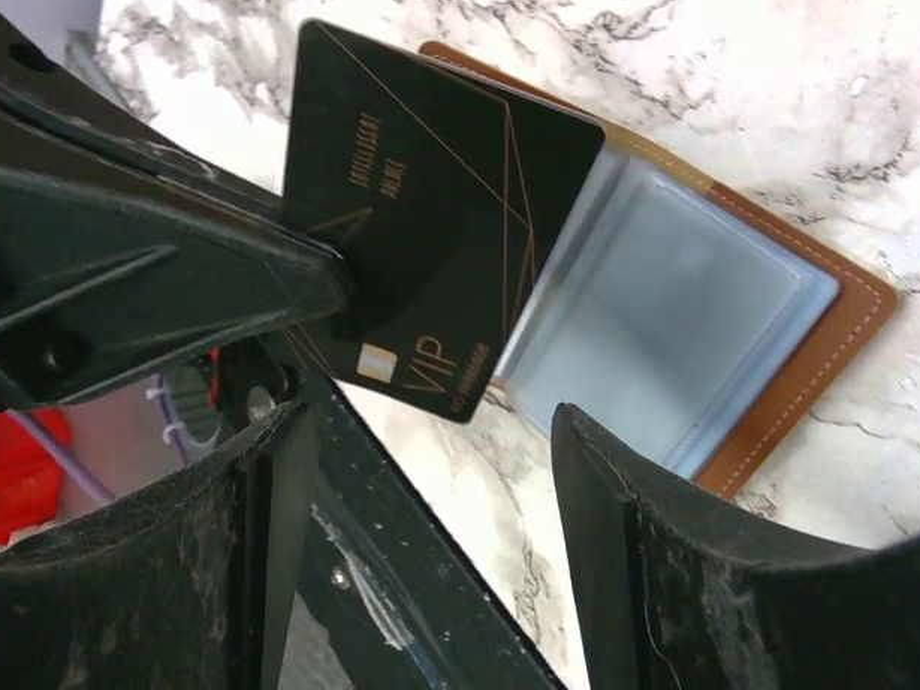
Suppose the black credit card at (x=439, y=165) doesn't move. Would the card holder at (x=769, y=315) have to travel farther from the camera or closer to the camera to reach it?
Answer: closer
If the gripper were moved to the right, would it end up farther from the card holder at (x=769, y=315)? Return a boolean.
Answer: false
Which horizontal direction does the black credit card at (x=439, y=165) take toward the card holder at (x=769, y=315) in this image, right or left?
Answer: right
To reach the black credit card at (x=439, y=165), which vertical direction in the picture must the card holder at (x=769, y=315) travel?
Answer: up
